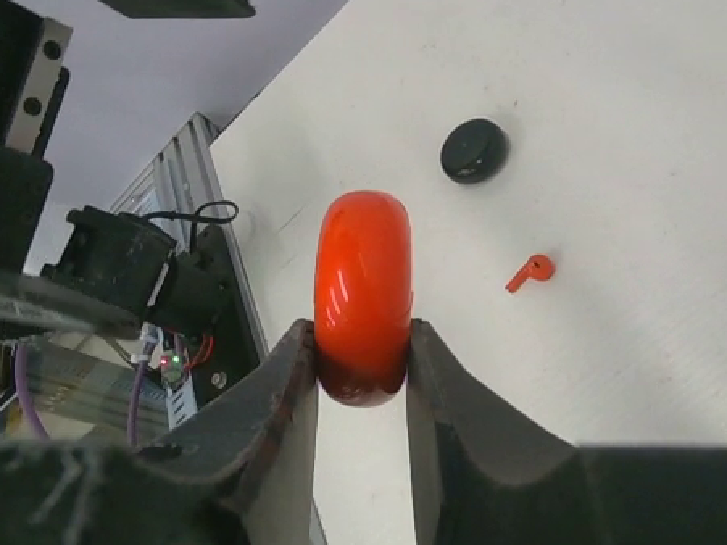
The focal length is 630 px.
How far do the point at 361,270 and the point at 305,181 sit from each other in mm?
464

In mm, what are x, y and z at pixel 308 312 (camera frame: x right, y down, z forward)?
(-44, 31, 502)

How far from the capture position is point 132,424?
57.0 centimetres

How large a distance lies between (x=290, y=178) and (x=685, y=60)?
346 mm

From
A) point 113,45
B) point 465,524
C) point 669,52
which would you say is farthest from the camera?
point 113,45

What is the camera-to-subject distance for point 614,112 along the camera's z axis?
39.5cm

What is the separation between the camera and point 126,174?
2.666 ft

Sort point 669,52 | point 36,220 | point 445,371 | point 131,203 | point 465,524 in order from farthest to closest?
point 131,203, point 669,52, point 36,220, point 445,371, point 465,524

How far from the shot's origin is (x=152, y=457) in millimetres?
67

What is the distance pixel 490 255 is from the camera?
0.412 m

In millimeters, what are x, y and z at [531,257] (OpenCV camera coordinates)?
(102, -9, 380)

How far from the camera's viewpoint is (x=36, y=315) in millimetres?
149

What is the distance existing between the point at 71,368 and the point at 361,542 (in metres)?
0.574

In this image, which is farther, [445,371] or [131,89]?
[131,89]

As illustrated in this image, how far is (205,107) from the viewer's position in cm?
78.4

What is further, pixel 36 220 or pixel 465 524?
pixel 36 220

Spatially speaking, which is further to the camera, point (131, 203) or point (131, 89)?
point (131, 203)

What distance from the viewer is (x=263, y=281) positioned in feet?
1.825

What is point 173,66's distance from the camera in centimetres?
73.5

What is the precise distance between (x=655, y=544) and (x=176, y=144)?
2.655 feet

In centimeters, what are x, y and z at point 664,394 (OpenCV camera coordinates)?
(15.1, 6.1, 31.2)

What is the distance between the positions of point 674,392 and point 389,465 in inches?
6.92

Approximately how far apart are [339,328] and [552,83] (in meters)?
0.371
